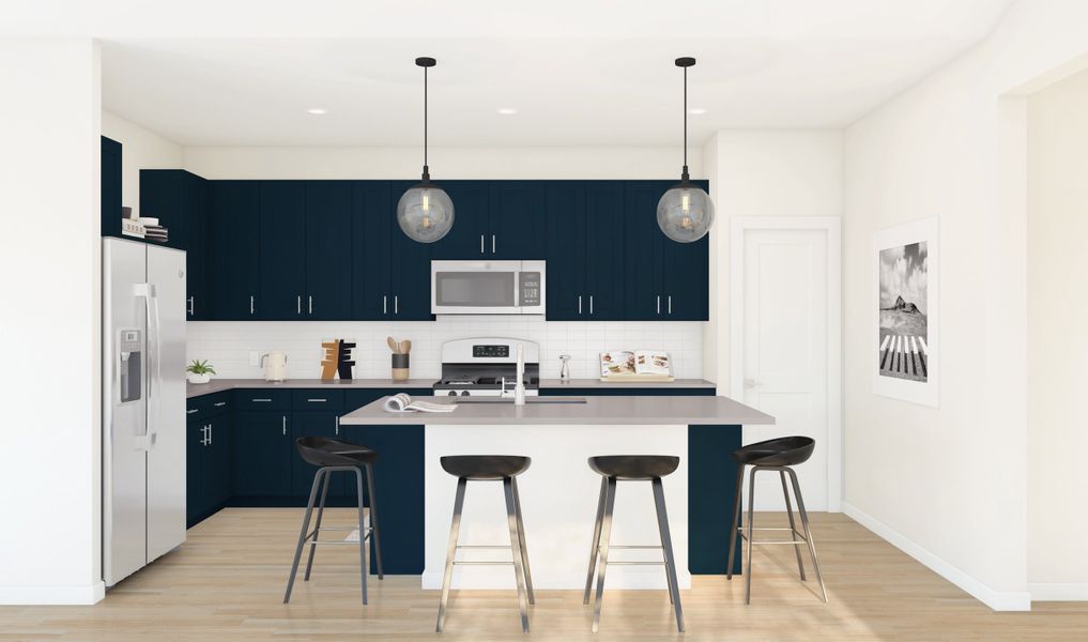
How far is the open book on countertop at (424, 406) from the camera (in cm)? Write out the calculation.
Endpoints: (383, 403), (457, 404)
Physical size ≈ 38.2 cm
Size in pixels = √((457 − 383)² + (404 − 403)²) = 74 px
Focal length ≈ 780 px
Distance from the camera = focal length × physical size ÷ size in pixels = 780 × 38.2 ÷ 74 = 402.6 cm
